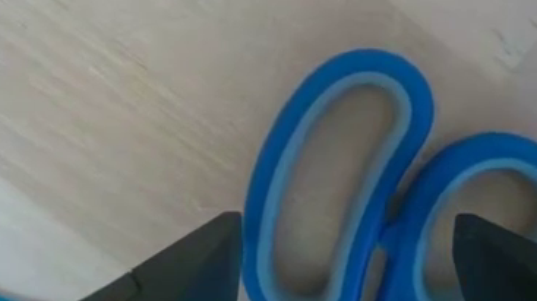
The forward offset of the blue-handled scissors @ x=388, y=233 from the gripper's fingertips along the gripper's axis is 8 millimetres.
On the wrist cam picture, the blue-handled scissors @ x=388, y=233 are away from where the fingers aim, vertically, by 5 millimetres down.
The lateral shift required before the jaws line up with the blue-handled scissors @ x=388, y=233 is 8 millimetres right.
